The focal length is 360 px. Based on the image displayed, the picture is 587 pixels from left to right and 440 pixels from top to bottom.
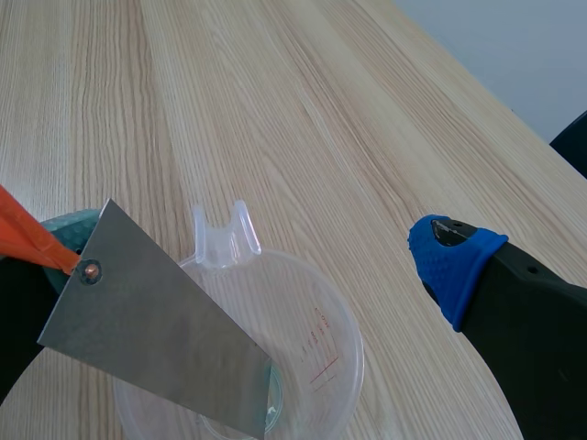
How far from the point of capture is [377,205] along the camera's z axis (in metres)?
0.310

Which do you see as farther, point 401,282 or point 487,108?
point 487,108

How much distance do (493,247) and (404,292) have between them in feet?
0.602

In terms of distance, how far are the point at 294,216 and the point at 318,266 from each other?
0.049 metres

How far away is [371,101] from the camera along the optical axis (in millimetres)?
410

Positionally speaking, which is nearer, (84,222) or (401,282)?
(84,222)

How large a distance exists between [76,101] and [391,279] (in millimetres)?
338

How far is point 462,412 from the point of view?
214 millimetres

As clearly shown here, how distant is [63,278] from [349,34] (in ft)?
1.725

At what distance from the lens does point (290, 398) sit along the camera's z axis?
206 mm

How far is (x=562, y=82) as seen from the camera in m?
0.506

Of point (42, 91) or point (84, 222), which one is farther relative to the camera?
point (42, 91)

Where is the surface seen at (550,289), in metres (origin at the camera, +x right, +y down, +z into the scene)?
(0.049, 0.014, 0.069)

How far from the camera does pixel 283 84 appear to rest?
409 millimetres

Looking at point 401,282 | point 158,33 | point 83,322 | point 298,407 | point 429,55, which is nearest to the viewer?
point 83,322

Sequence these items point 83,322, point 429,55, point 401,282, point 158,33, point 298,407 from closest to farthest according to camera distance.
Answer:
point 83,322 < point 298,407 < point 401,282 < point 158,33 < point 429,55

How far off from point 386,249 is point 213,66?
294mm

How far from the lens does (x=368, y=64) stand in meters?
0.462

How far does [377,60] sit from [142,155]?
327 millimetres

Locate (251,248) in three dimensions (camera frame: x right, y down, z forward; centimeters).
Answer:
(-3.5, 2.3, 26.6)

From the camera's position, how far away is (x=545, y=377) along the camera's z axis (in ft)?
0.238

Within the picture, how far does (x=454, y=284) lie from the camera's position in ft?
0.314

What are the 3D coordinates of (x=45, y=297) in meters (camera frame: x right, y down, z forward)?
(-0.058, 0.018, 0.080)
